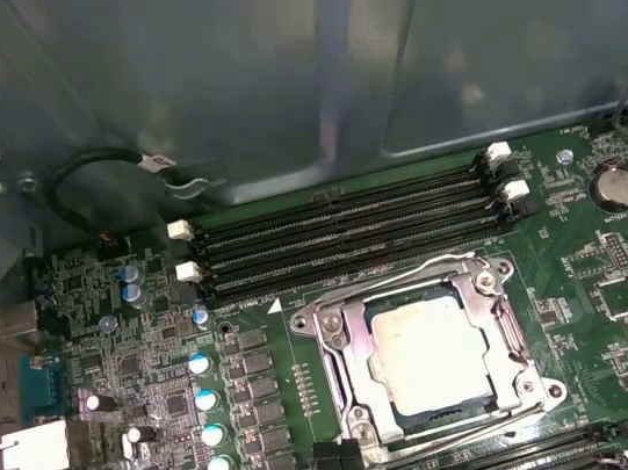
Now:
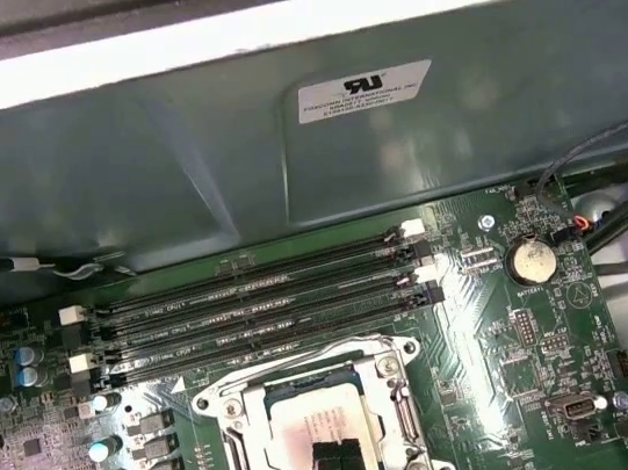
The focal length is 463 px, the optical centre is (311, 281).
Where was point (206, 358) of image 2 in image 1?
[302, 279]
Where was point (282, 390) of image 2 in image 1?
[382, 305]
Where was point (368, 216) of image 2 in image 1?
[452, 151]
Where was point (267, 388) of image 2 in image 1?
[366, 303]
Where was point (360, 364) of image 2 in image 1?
[457, 281]
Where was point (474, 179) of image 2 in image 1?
[550, 114]
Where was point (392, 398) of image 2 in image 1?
[493, 312]
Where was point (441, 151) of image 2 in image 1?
[533, 52]
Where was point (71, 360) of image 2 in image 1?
[177, 269]
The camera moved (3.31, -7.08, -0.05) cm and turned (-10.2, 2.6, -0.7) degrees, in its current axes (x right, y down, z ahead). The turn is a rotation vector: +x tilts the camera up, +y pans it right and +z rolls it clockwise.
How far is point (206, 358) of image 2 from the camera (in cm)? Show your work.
In image 1: (302, 279)
Lens distortion: small
With the camera's turn undone = (302, 279) rotated by (10.2, -2.6, 0.7) degrees = (281, 195)
Disparity in y = 195 - 358 = -163 px
Pixels from centre = 195 - 281 = -86 px
Depth = (focal length · move down - pixels from centre · move ahead) / disparity = (463 · (-7.08) - (-86) · (-0.05)) / (-163) = (-3278.04 - 4.3) / (-163) = -3282.34 / (-163) = 20.1 cm
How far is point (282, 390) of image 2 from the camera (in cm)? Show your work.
In image 1: (382, 305)
Lens distortion: small
With the camera's turn undone = (382, 305) rotated by (10.2, -2.6, 0.7) degrees = (361, 223)
Disparity in y = 223 - 390 = -167 px
Pixels from centre = 223 - 281 = -58 px
Depth = (focal length · move down - pixels from centre · move ahead) / disparity = (463 · (-7.08) - (-58) · (-0.05)) / (-167) = (-3278.04 - 2.9) / (-167) = -3280.94 / (-167) = 19.6 cm
